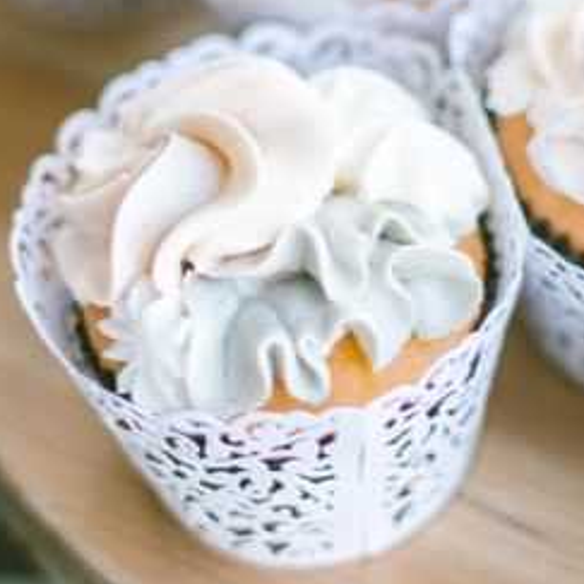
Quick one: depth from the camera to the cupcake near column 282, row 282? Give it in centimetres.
49.1 centimeters

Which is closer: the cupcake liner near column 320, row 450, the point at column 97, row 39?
the cupcake liner near column 320, row 450

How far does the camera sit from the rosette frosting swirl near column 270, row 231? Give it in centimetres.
48.9 centimeters

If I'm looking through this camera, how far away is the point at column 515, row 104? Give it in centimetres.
52.0 centimeters

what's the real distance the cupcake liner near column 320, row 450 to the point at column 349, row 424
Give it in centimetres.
0.7 centimeters

